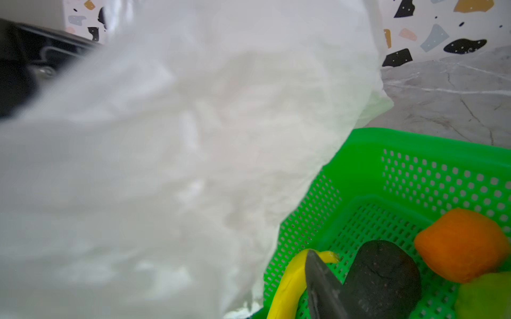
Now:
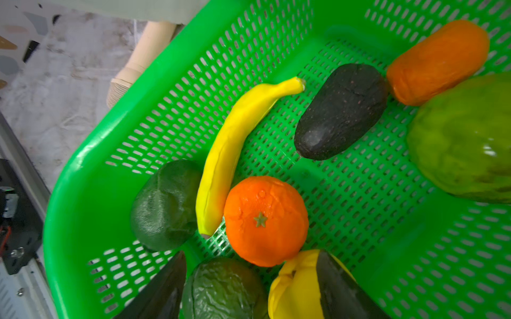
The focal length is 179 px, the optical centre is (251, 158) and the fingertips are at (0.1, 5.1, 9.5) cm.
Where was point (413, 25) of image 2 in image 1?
[427, 200]
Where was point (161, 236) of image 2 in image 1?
out of view
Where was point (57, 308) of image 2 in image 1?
out of view
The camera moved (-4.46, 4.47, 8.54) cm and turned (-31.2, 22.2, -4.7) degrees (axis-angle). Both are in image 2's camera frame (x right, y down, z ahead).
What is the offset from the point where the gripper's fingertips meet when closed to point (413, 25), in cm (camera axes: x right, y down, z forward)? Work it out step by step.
Same point in image 1: (427, 200)
Lens distortion: small
Corrected for the turn = (427, 200) rotated by (31.2, -22.2, 4.7) degrees = (325, 110)
Disparity in x = 325 - 413 = -88 px
Pixels from centre = 325 - 251 = 74 px
Depth = (focal length * move right - pixels from centre * move ahead) / disparity = (179 * (-4.46) - 74 * 8.54) / (-88) = (-798.34 - 631.96) / (-88) = -1430.3 / (-88) = 16.3 cm
Right of the camera: about 14.9 cm
Down from the camera: about -11.4 cm
From the fingertips = (right, down, depth) - fingertips = (14.9, -11.4, 16.3) - (0.1, 5.1, 9.5) = (14.8, -16.5, 6.8) cm
Would closing now pinch that exact spot? no
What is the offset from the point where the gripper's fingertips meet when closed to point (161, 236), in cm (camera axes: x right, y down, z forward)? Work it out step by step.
Same point in image 1: out of view, so can't triangulate
Depth: about 15.3 cm
Right of the camera: about -7.8 cm
Down from the camera: about 6.2 cm
From the fingertips = (right, down, depth) - fingertips = (-7.8, 6.2, 15.3) - (0.1, 5.1, 9.5) = (-7.9, 1.1, 5.8) cm
Would closing now pinch that exact spot? no
